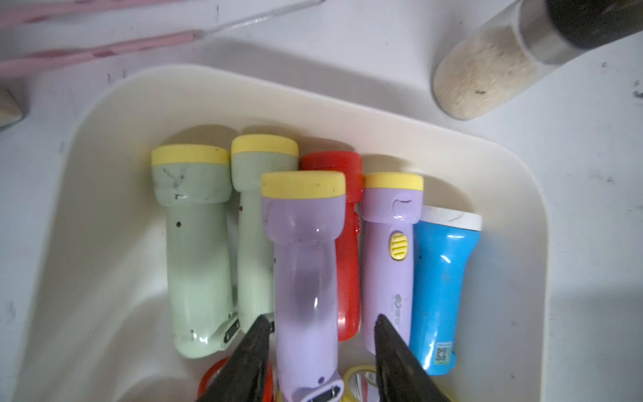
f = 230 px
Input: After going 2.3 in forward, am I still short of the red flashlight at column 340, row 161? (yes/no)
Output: yes
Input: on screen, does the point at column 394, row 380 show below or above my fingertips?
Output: below
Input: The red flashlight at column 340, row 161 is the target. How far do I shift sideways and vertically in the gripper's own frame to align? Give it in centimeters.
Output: right 1.3 cm, then up 4.0 cm
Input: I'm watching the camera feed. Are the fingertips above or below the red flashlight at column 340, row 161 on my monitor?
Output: below
